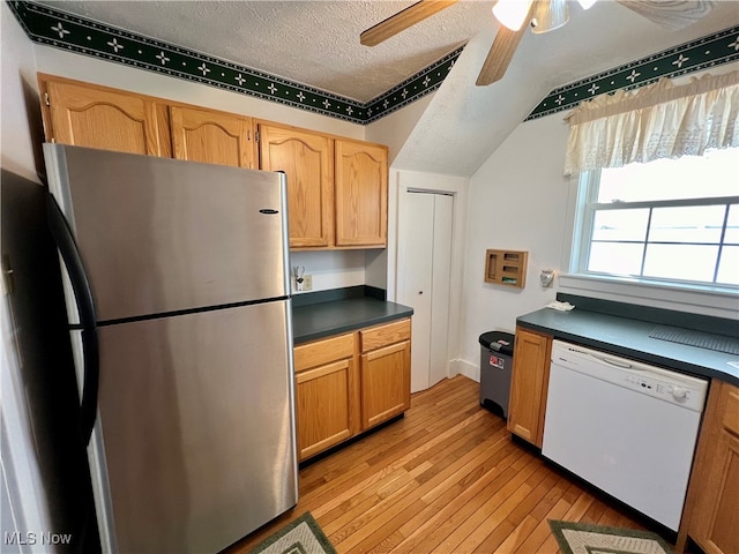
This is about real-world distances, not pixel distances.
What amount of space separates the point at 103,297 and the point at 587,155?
264 centimetres

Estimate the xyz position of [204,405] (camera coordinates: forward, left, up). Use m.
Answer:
(1.22, 0.65, -0.51)

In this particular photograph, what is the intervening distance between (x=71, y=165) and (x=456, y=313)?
9.13ft

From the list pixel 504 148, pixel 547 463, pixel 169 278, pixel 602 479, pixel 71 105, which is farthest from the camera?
pixel 504 148

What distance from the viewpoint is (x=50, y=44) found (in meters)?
1.42

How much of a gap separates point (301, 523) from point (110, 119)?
211 cm

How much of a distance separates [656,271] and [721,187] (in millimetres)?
534

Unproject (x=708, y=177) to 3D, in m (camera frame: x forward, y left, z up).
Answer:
(1.72, -1.89, 0.56)

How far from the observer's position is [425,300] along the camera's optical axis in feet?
8.97

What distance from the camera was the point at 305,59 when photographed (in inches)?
72.0

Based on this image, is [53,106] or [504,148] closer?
[53,106]

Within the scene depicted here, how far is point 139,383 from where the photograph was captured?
1082 mm

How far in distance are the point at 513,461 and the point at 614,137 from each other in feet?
6.92

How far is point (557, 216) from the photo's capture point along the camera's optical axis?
2277 millimetres

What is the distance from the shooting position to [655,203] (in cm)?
191

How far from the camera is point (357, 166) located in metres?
2.14

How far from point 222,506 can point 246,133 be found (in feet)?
5.94

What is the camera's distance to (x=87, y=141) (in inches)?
52.7

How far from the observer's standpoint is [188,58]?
173 centimetres

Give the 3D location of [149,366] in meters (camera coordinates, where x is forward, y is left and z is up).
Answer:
(1.09, 0.78, -0.32)

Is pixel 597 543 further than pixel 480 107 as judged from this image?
No

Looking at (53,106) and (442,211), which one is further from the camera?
(442,211)

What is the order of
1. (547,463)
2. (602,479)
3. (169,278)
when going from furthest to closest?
(547,463) → (602,479) → (169,278)
